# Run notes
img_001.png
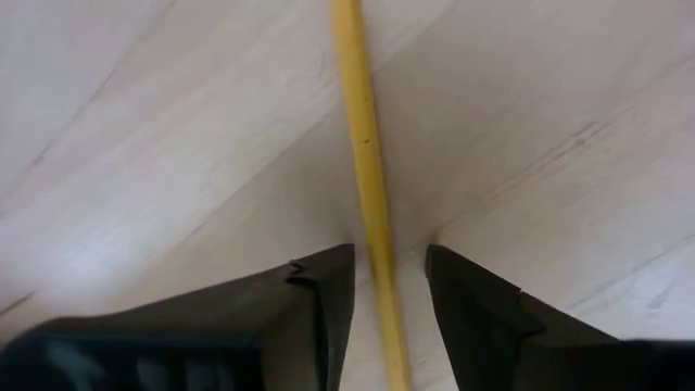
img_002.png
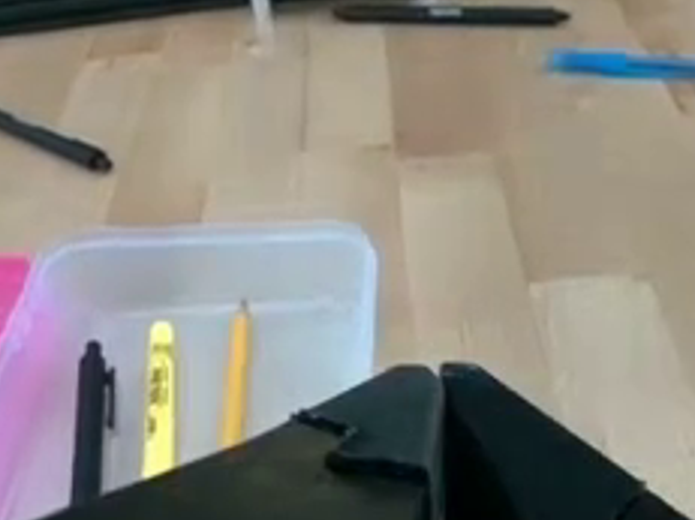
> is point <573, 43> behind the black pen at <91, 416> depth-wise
yep
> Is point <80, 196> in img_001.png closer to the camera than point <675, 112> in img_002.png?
yep
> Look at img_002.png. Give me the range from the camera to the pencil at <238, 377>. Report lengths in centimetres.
36.1 centimetres
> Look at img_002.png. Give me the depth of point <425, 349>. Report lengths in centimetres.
37.2 centimetres
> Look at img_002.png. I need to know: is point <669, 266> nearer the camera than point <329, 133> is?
yep
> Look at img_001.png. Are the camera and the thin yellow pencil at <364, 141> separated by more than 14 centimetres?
nope
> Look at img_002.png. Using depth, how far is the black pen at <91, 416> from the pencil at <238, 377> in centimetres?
5.5 centimetres
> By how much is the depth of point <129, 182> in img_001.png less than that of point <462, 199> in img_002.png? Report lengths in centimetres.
34.5 centimetres
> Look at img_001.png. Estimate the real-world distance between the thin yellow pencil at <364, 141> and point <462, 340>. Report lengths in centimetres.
5.3 centimetres
